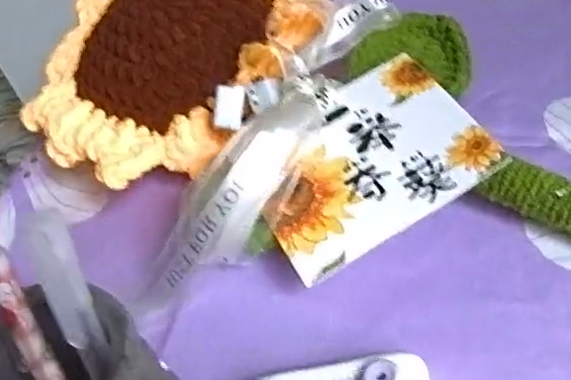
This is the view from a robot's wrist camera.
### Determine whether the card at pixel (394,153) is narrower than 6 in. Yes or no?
yes

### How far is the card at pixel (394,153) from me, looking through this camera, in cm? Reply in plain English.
From where the picture was taken, the card at pixel (394,153) is about 28 cm away.

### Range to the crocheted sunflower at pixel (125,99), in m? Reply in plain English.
Seen from the camera, the crocheted sunflower at pixel (125,99) lies at a depth of 0.33 m.

